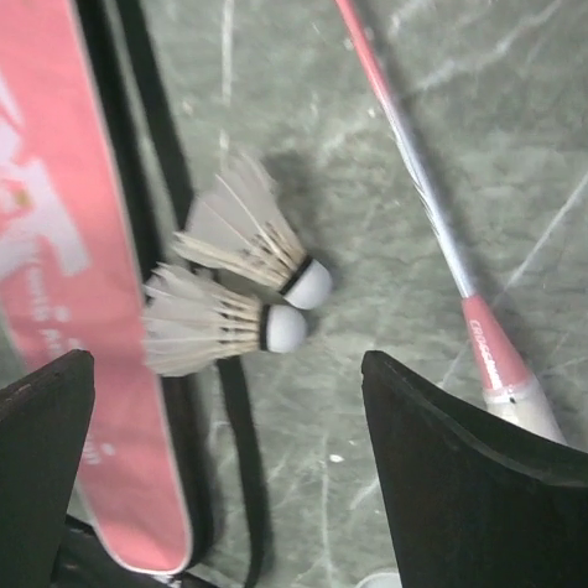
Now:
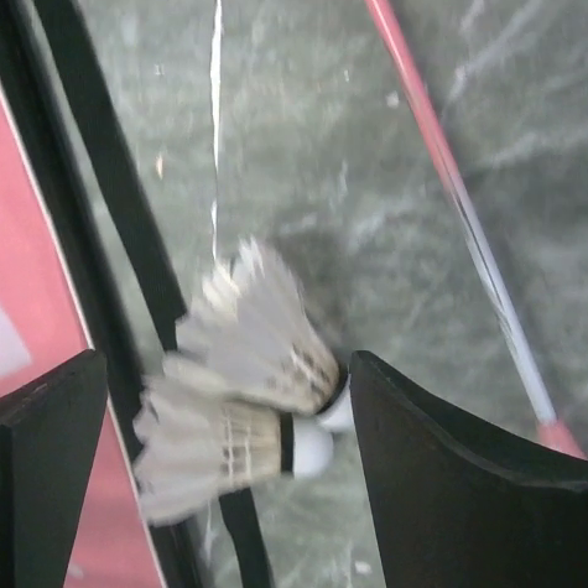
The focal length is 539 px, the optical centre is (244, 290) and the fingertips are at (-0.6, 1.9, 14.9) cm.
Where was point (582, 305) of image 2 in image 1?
[500, 201]
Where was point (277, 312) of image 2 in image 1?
[254, 202]
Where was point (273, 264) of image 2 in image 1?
[259, 173]
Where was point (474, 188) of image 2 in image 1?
[410, 108]
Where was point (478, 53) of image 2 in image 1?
[408, 1]
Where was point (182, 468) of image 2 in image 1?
[180, 322]
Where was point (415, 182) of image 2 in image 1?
[366, 106]
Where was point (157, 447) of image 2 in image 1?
[163, 301]
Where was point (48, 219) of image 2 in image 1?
[109, 149]
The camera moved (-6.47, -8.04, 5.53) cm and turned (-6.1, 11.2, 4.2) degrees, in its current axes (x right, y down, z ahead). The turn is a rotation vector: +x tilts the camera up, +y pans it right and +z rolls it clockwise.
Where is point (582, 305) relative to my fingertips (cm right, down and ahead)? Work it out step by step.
In image 1: (500, 201)
Lens distortion: small
With the camera's turn undone = (500, 201) rotated by (6.1, -11.2, -4.2) degrees = (376, 135)
Shift in x = 376 - 582 = -206 px
Pixels from centre = 376 - 244 = 132 px
Depth = (focal length · move right - pixels from centre · move ahead) / shift = (539 · (-6.47) - 132 · 5.53) / (-206) = (-3487.33 - 729.96) / (-206) = -4217.29 / (-206) = 20.5 cm
Right of the camera ≈ 13.0 cm
Down from the camera ≈ 0.5 cm
Offset = (right, down, depth) - fingertips = (13.0, 0.5, 20.5) - (-0.6, 1.9, 14.9) = (13.6, -1.4, 5.6) cm
Between the fingers? no
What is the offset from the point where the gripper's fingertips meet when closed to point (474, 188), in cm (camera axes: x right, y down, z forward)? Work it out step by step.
In image 1: (410, 108)
Lens distortion: small
With the camera's turn undone = (410, 108) rotated by (6.1, -11.2, -4.2) degrees = (289, 42)
Shift in x = 289 - 474 = -185 px
Pixels from centre = 289 - 244 = 45 px
Depth = (focal length · move right - pixels from centre · move ahead) / shift = (539 · (-6.47) - 45 · 5.53) / (-185) = (-3487.33 - 248.85) / (-185) = -3736.18 / (-185) = 20.2 cm
Right of the camera = (x - centre x) · depth / focal length = (474 - 244) · 20.2 / 539 = 8.6 cm
Down from the camera = (y - centre y) · depth / focal length = (188 - 290) · 20.2 / 539 = -3.8 cm
Offset = (right, down, depth) - fingertips = (8.6, -3.8, 20.2) - (-0.6, 1.9, 14.9) = (9.2, -5.7, 5.3) cm
Between the fingers? no
